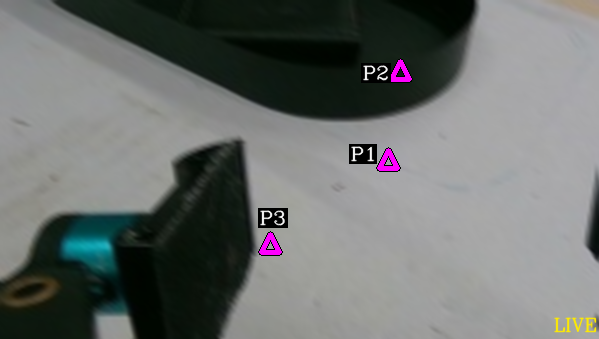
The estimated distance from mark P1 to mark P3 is 7cm.
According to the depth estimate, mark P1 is 24cm from the camera.
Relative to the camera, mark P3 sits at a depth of 21cm.
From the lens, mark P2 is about 24cm away.
